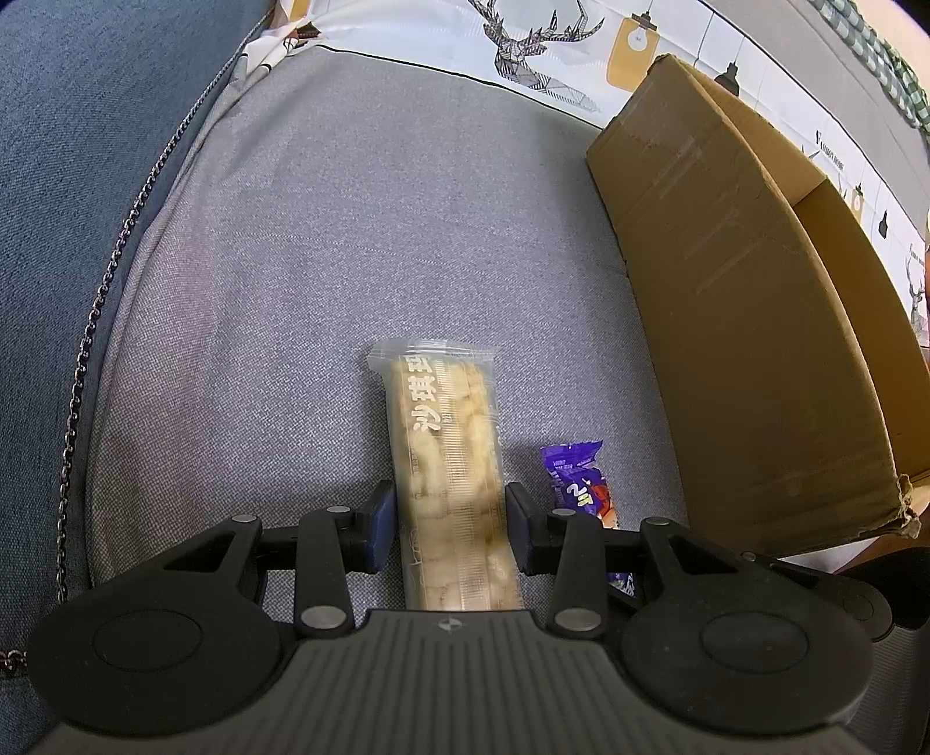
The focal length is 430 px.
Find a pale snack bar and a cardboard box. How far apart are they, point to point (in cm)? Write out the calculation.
Pale snack bar: pixel (448, 465), depth ~ 14.7 cm
Cardboard box: pixel (744, 326), depth ~ 19.0 cm
Gap in the image plane ~ 16.7 cm
Depth gap = 19.0 - 14.7 = 4.3 cm
Total distance = sqrt(gap in the image plane**2 + depth gap**2) = sqrt(16.7**2 + 4.3**2) = 17.2 cm
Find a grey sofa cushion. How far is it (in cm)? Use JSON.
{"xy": [326, 244], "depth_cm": 21.2}
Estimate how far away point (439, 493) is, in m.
0.142
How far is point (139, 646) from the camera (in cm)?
4.3
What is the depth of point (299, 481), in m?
0.160
